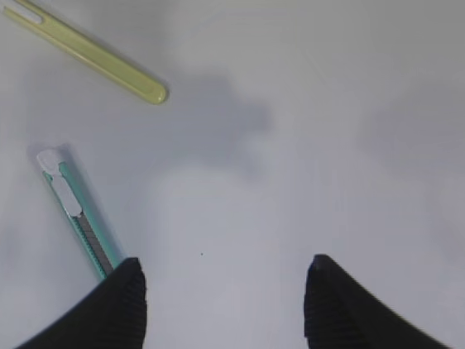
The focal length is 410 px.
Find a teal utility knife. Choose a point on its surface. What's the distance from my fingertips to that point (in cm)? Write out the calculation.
Where the fingertips would meet: pixel (223, 267), depth: about 12.1 cm
Teal utility knife: pixel (55, 169), depth: about 27.0 cm
Forward = object depth - fingertip depth = 27.0 - 12.1 = 14.9 cm
Right of the fingertips: about -11.2 cm
Down from the fingertips: about -3.3 cm
Distance = sqrt(forward^2 + right^2 + down^2) = sqrt(14.9^2 + (-11.2)^2 + (-3.3)^2) = 18.9 cm
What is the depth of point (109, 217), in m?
0.28
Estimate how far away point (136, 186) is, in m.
0.28
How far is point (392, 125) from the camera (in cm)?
29.8
